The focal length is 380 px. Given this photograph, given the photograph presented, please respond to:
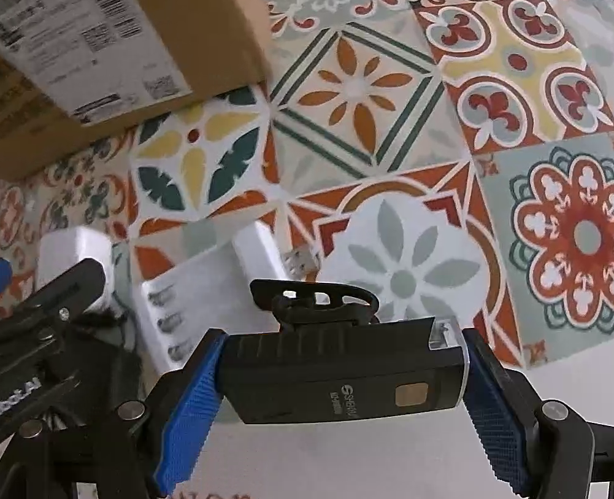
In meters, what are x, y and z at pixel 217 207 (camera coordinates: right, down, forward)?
(-0.045, -0.021, 0.186)

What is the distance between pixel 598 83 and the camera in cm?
14.9

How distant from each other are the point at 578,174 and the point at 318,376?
0.15m

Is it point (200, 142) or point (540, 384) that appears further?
point (200, 142)

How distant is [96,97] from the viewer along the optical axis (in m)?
0.17

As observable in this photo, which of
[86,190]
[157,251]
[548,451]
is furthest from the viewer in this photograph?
[86,190]

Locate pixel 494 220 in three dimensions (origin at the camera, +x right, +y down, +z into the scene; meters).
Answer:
(0.083, -0.013, 0.153)

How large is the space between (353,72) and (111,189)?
0.16 m

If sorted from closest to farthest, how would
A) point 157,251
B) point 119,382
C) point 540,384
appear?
1. point 540,384
2. point 119,382
3. point 157,251

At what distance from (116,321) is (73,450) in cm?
12.9

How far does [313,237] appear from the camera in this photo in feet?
0.56

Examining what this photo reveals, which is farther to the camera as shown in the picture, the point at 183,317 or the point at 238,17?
the point at 183,317

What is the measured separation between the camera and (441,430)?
0.468 feet

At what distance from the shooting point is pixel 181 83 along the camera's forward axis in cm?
17.6

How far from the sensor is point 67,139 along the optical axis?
0.20 metres

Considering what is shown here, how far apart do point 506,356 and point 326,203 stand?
4.19 inches

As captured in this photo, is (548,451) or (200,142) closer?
(548,451)

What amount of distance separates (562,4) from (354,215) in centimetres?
19.6

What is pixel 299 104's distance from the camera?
185mm

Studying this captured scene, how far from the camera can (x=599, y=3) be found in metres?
0.15

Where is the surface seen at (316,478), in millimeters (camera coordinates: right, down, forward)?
(2, 105, 151)

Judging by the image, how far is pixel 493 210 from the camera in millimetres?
154

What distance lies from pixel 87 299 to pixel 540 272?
0.20 m
